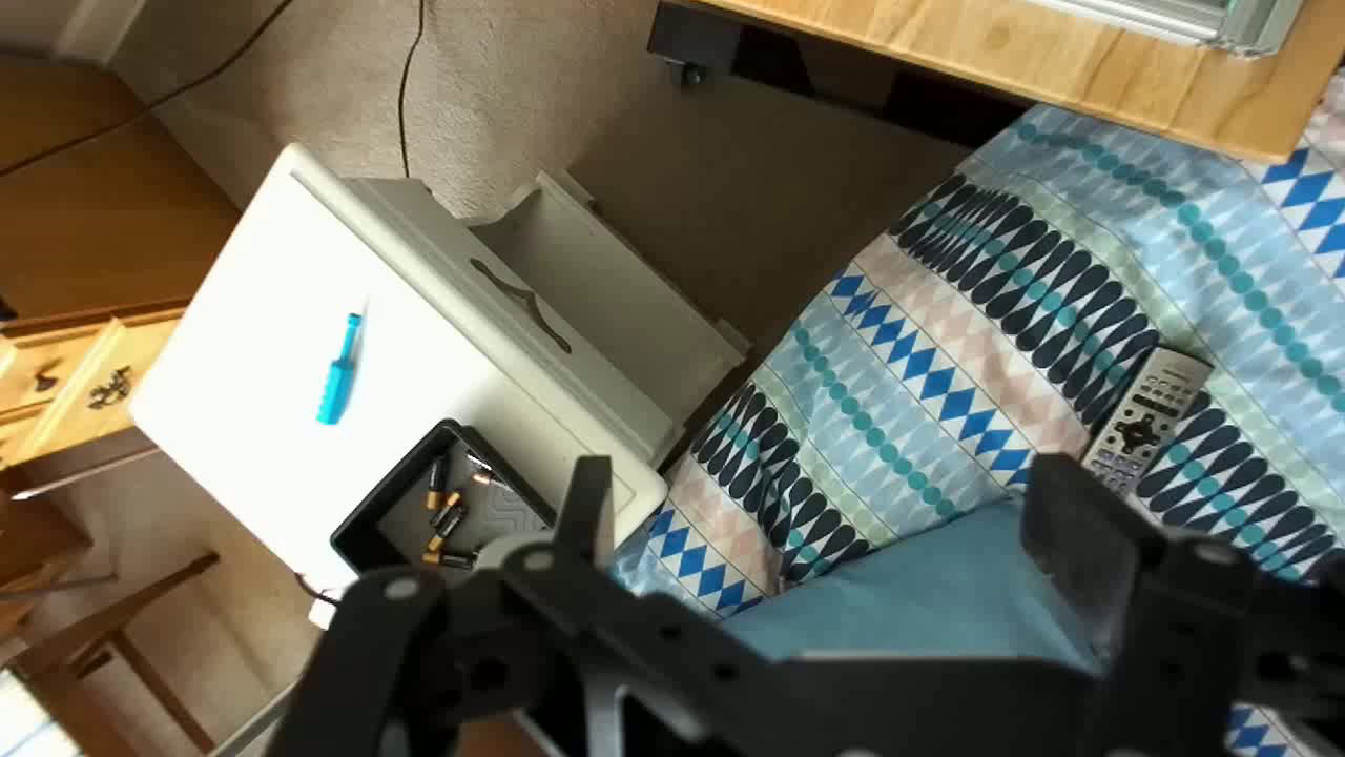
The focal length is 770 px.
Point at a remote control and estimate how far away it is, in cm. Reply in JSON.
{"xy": [1160, 395], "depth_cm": 64.7}
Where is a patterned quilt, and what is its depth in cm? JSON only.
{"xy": [1104, 243], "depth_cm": 68.8}
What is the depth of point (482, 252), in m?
0.890
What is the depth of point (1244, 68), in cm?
52.7
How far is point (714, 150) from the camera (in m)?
1.474
